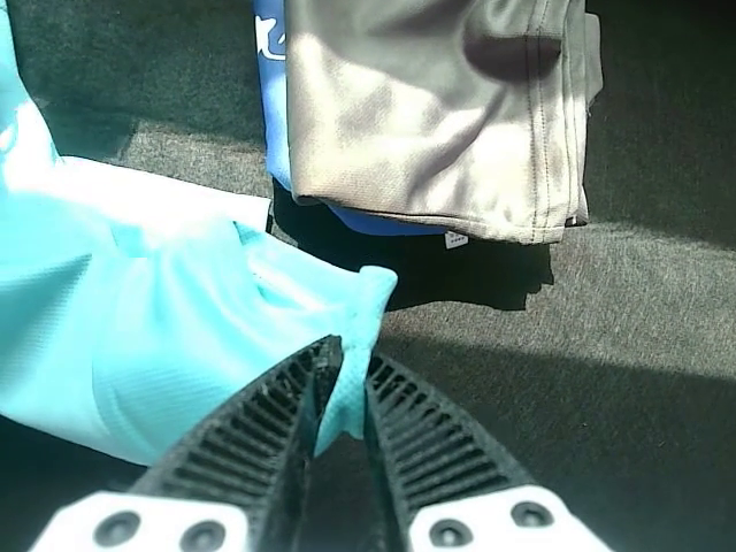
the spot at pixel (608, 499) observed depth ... 34.1 centimetres
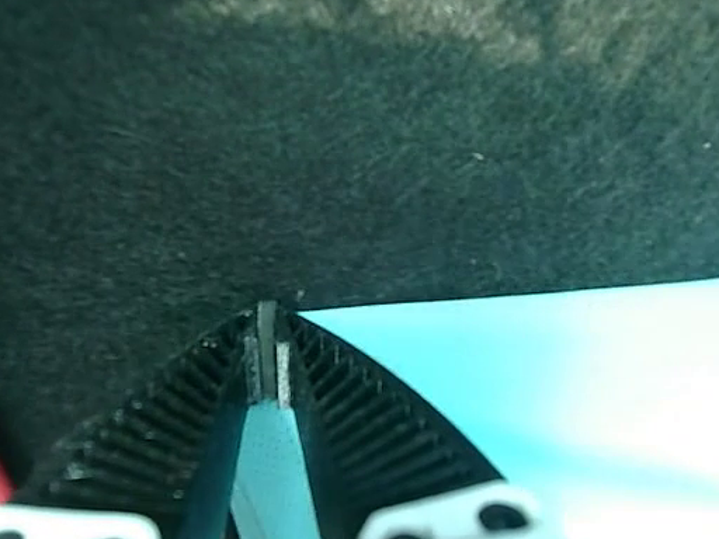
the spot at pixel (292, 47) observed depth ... 11.7 centimetres
